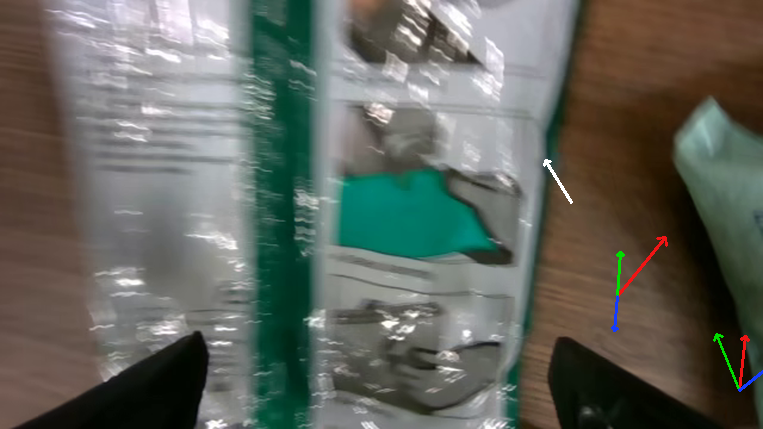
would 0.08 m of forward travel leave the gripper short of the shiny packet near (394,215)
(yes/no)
no
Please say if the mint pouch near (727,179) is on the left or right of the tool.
From what I can see, right.
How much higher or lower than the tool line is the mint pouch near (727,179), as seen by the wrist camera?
Jog 0.044 m up.
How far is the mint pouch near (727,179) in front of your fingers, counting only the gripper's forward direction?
Looks like 0.005 m.
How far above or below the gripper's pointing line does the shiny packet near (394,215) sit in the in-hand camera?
0.023 m up in the wrist view.
